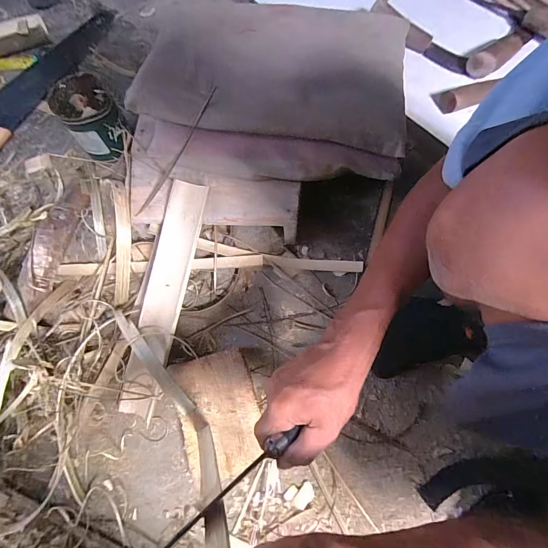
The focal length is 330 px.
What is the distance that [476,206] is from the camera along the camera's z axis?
16.8 centimetres

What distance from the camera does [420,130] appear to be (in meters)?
0.563

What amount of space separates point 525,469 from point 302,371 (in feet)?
1.277

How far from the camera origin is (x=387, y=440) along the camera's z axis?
489 mm

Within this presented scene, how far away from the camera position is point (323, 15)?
54.3 cm

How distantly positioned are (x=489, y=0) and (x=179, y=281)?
2.633 ft

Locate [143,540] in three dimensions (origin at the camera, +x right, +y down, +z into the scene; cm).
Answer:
(-17.6, 36.0, 45.0)

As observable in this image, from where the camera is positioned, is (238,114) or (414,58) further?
(414,58)

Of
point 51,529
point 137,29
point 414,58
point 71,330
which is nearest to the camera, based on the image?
point 51,529

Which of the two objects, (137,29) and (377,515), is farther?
(137,29)

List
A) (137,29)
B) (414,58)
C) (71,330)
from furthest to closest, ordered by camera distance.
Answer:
(137,29)
(414,58)
(71,330)

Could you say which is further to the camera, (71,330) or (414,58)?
(414,58)

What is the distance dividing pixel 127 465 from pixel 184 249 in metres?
0.326

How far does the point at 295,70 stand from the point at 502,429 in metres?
0.598

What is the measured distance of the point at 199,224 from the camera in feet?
1.660

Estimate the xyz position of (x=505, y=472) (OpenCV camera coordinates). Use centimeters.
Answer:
(32.0, 27.4, 45.9)

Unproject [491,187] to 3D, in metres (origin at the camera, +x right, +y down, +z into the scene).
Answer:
(0.108, -0.043, 0.165)

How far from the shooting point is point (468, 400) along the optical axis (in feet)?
1.634

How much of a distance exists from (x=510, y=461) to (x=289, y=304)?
37.8 centimetres

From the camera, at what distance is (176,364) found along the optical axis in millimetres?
486

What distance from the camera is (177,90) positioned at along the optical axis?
0.461 meters

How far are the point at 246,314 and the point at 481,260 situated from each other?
41.0 cm

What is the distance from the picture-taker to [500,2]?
640 millimetres
